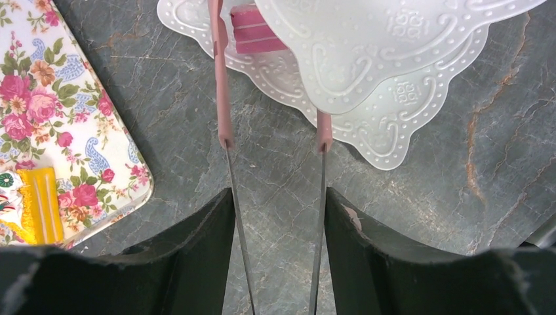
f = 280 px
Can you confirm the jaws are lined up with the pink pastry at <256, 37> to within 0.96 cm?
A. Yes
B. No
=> B.
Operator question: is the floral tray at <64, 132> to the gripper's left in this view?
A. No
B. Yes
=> B.
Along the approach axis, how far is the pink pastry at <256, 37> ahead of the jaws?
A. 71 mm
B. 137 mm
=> B.
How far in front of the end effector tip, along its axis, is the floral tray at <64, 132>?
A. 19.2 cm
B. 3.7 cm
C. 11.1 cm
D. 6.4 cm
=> C.
